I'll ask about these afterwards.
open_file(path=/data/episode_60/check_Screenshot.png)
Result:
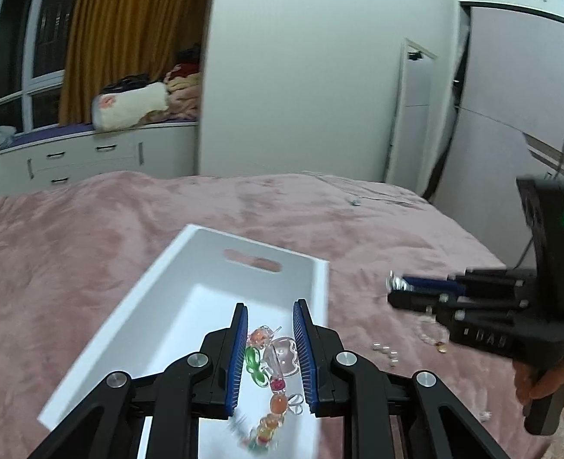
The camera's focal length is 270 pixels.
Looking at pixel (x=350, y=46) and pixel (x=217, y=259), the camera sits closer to pixel (x=217, y=259).
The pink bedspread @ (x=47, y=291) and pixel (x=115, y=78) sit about 190 cm from each other.
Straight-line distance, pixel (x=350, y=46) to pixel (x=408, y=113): 65 cm.
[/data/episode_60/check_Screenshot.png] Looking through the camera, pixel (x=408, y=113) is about 156 cm away.
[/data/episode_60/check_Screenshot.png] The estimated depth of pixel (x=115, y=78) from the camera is 142 cm.
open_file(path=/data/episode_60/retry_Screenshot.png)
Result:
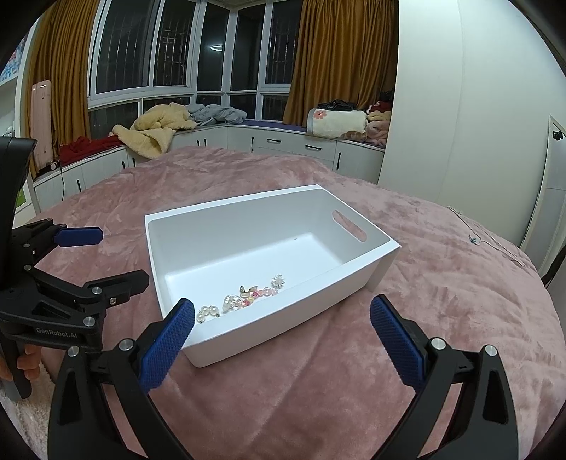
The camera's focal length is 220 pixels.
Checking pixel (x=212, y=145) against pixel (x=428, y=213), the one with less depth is pixel (x=428, y=213).
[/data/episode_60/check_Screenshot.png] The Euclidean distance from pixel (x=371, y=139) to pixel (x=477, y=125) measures 88 cm.
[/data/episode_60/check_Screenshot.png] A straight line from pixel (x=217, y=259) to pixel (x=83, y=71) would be 196 cm long.
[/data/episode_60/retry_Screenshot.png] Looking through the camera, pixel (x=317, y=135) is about 152 cm away.
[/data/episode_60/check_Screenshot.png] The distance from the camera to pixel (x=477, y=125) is 142 cm.
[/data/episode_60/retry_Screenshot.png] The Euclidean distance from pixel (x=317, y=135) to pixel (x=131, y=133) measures 136 cm.
